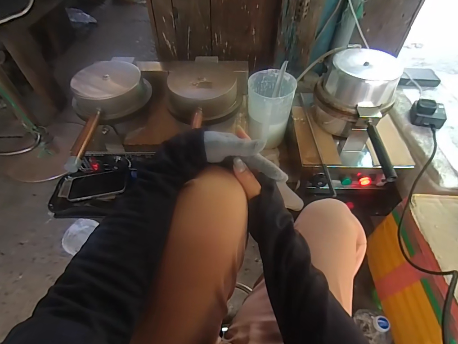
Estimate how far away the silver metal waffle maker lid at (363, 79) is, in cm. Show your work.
Edges: (323, 78), (400, 78)
True size across the line of sight ≈ 18.7 cm
Size in the image = 400 − 323 = 77 px
Focal length ≈ 260 px
Distance = focal length × true size / size in the image = 260 × 18.7 / 77 = 63.1 cm
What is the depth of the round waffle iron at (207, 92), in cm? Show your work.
Edges: (166, 90), (238, 90)
True size across the line of sight ≈ 18.8 cm
Size in the image = 238 − 166 = 72 px
Distance = focal length × true size / size in the image = 260 × 18.8 / 72 = 67.9 cm
